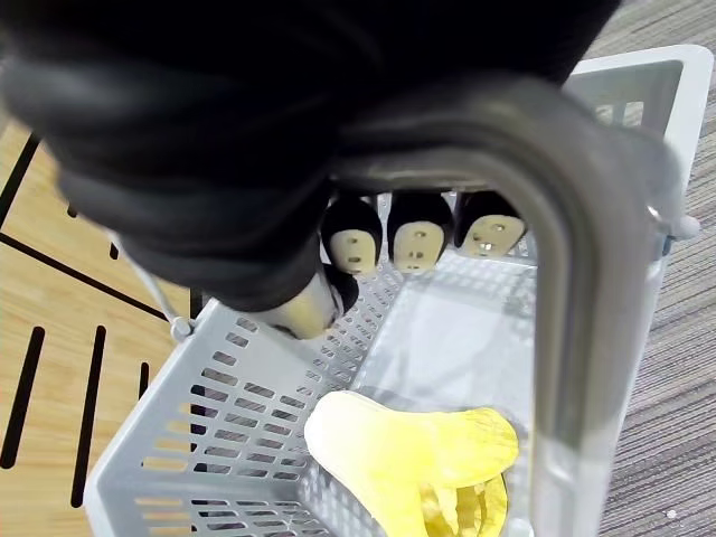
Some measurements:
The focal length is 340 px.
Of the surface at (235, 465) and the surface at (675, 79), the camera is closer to the surface at (675, 79).
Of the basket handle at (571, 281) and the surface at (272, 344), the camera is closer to the basket handle at (571, 281).
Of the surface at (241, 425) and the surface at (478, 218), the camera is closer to the surface at (478, 218).
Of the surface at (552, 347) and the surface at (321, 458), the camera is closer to the surface at (552, 347).
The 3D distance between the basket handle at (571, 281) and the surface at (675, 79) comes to 19 centimeters.
